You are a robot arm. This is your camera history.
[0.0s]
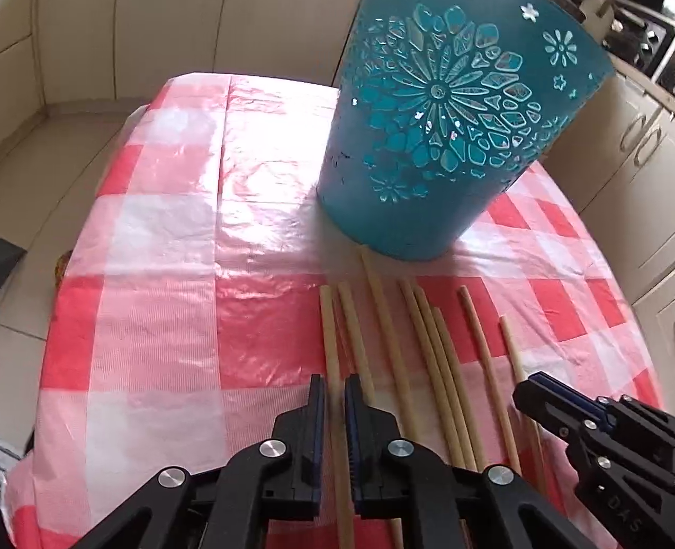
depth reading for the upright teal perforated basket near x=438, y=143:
13cm
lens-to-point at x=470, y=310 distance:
18cm
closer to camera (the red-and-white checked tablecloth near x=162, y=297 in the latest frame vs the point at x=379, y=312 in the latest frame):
the red-and-white checked tablecloth near x=162, y=297 in the latest frame
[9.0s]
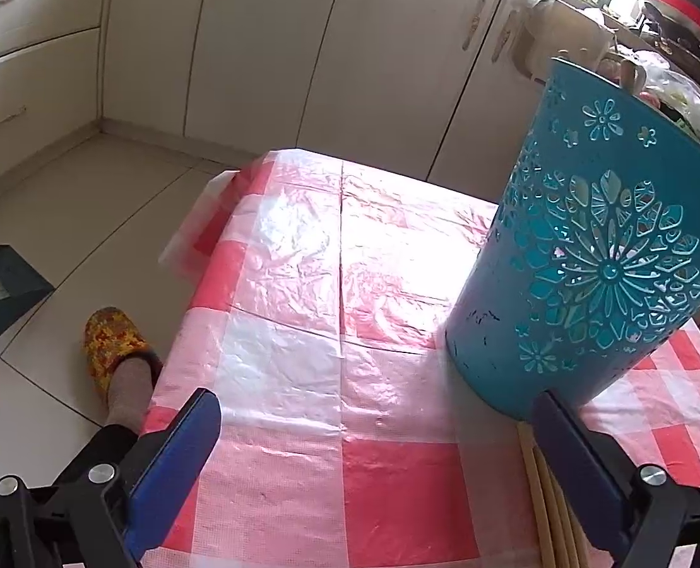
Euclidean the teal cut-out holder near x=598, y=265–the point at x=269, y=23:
101cm
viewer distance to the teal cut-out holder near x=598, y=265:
12cm
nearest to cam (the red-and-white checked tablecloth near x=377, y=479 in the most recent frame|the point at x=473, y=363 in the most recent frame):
the red-and-white checked tablecloth near x=377, y=479 in the most recent frame
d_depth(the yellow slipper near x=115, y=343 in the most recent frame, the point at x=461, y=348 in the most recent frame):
32cm
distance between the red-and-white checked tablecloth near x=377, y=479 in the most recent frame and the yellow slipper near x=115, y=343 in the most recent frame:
53cm
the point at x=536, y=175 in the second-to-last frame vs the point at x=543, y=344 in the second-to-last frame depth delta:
19cm
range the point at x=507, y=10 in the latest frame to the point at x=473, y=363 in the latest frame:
89cm
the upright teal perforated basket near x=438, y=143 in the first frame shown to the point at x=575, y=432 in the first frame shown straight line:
15cm
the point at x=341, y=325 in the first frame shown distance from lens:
15cm
